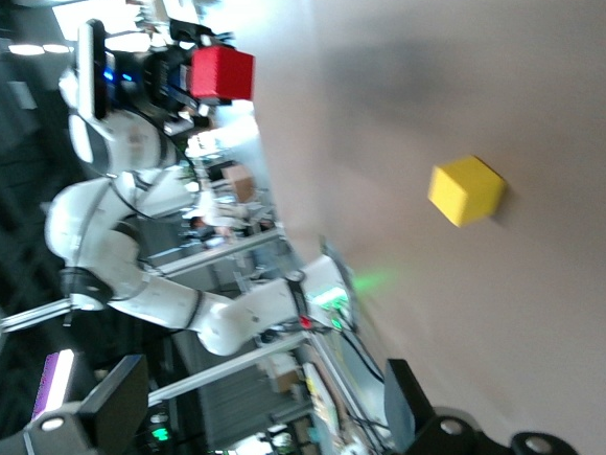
### Relative to the camera, is pixel (x=403, y=267) nearer than pixel (x=455, y=14)? (Y/N)
N

### In the actual world, pixel (x=455, y=14) is how far from pixel (x=409, y=370)? A rough figure will do.
Roughly 15 inches

### How far does the camera sit from pixel (x=409, y=370)? A rough figure will do.
Roughly 5 inches

### farther from camera: pixel (x=313, y=194) or pixel (x=333, y=336)?
Pixel (x=333, y=336)

### What's the depth to pixel (x=519, y=81)? A rough figure will do.
Roughly 14 inches

### How far from pixel (x=519, y=81) is pixel (x=313, y=194)? A rough figure will do.
Roughly 28 inches

### please estimate depth for pixel (x=390, y=140)
A rough figure will do.
Roughly 23 inches

### Pixel (x=403, y=267) and pixel (x=333, y=336): distance? A rough figure will do.
Roughly 30 inches

